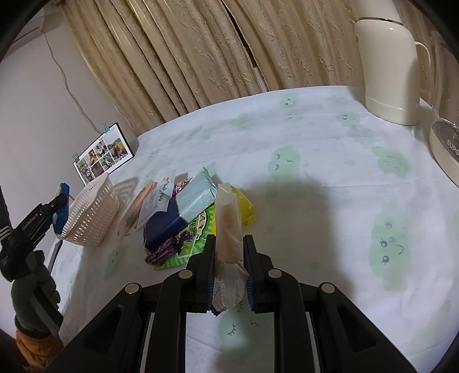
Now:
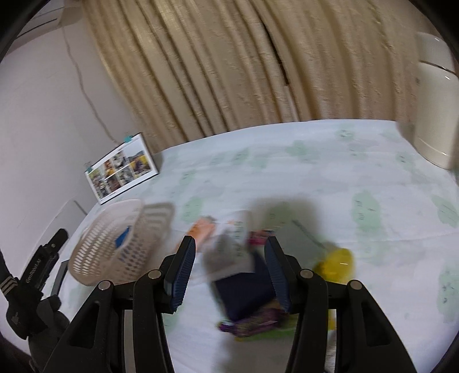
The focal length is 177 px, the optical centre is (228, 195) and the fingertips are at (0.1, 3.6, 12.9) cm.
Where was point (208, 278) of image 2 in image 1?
[143, 221]
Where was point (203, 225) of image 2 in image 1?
[148, 185]
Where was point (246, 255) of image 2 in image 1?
[164, 199]
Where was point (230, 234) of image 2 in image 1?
[161, 187]
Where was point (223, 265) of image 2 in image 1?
[151, 210]
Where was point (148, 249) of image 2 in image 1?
[115, 211]
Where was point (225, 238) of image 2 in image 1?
[157, 190]
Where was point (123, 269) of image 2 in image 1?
[89, 227]
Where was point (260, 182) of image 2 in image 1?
[201, 150]
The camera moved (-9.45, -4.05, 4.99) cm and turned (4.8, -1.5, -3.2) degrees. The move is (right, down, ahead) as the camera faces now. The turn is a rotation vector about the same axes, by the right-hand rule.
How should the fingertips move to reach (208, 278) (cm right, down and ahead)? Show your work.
Match in image 1: (143, 221)
Lens distortion: too large to triangulate
Depth ≈ 17.8 cm
Right of the camera ≈ -2.1 cm
Down from the camera ≈ 9.1 cm
From the fingertips = (right, down, depth) − fingertips = (-2.1, 9.1, 17.8) − (0.1, 3.6, 12.9) = (-2.2, 5.5, 4.9) cm
If I closed now, would that point be between the fingertips? no
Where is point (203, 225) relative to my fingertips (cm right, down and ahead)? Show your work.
Match in image 1: (148, 185)
Lens distortion: too large to triangulate
Depth ≈ 23.1 cm
Right of the camera = (x − centre x) × depth / focal length = (203 − 228) × 23.1 / 177 = -3.3 cm
Down from the camera = (y − centre y) × depth / focal length = (225 − 195) × 23.1 / 177 = 3.9 cm
From the fingertips = (right, down, depth) − fingertips = (-3.3, 3.9, 23.1) − (0.1, 3.6, 12.9) = (-3.4, 0.3, 10.2) cm
If I closed now, would that point be between the fingertips? no
